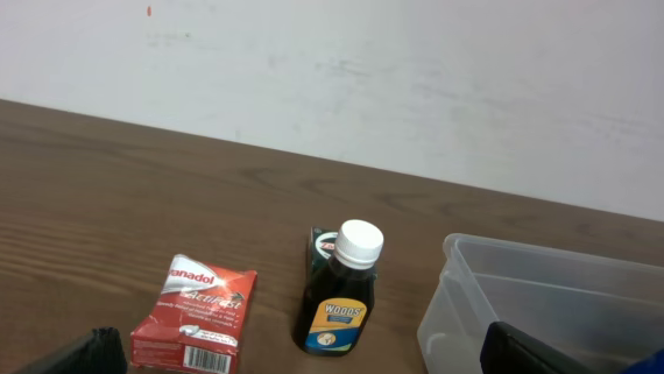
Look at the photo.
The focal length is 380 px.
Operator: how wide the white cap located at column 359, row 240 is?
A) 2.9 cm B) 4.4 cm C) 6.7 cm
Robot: A)
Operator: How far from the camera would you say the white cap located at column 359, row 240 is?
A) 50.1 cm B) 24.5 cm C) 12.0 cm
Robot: B)
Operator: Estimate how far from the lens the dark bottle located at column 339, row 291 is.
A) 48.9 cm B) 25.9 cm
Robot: B)
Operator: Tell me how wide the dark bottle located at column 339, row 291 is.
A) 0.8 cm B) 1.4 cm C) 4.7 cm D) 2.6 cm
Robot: C)
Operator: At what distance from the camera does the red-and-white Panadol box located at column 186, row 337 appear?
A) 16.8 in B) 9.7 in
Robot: B)
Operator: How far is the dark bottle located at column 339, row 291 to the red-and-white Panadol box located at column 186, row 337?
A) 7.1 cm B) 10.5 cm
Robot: B)
